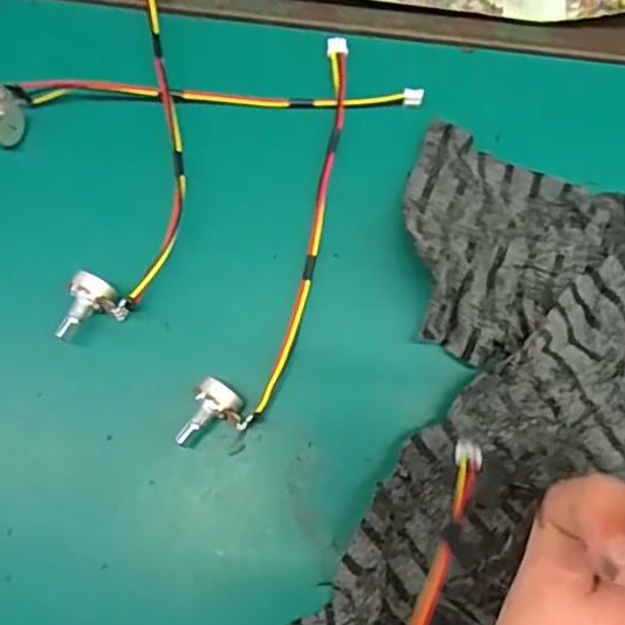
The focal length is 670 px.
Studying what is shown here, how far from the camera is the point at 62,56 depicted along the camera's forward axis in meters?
0.31

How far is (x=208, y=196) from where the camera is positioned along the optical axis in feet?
0.86

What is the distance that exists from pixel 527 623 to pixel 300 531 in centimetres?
8.2

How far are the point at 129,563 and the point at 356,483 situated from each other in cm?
8.1

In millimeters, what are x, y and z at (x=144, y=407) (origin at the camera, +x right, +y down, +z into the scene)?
(-60, 34, 235)

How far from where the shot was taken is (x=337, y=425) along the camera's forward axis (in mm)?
235

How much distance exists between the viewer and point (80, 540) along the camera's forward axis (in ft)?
0.74

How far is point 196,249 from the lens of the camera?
0.845ft

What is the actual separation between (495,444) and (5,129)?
8.34 inches

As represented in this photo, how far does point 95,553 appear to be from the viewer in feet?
0.73

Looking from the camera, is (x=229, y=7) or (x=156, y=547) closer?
(x=156, y=547)

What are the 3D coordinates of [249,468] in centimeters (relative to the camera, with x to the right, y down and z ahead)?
(-2.2, 5.4, 23.1)

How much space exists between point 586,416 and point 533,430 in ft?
0.06

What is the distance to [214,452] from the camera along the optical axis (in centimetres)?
23.1

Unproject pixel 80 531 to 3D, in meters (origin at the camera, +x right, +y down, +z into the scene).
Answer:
(-0.079, 0.075, 0.226)

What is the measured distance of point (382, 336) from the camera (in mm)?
245

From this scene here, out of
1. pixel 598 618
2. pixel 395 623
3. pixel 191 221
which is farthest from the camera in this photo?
pixel 191 221

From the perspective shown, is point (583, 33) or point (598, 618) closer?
point (598, 618)

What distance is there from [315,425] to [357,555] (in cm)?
4.7

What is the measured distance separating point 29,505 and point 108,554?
3.3 cm

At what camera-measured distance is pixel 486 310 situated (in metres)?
0.23

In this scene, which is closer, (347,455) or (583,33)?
(347,455)

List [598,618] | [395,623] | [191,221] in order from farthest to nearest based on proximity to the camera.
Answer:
[191,221] > [395,623] > [598,618]
